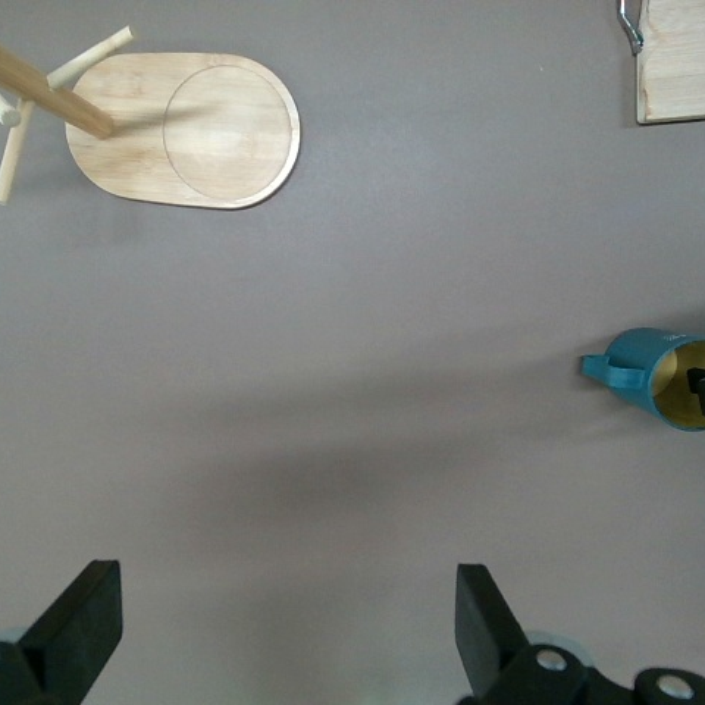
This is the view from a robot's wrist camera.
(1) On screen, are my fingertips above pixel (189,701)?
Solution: yes
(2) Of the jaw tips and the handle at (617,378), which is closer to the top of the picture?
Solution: the handle at (617,378)
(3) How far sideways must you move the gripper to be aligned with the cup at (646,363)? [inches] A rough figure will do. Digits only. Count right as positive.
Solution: 11
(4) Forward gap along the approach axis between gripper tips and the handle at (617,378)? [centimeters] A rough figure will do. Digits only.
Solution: 33
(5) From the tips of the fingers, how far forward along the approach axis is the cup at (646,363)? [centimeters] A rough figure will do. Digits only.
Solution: 32
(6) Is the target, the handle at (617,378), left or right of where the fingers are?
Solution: right
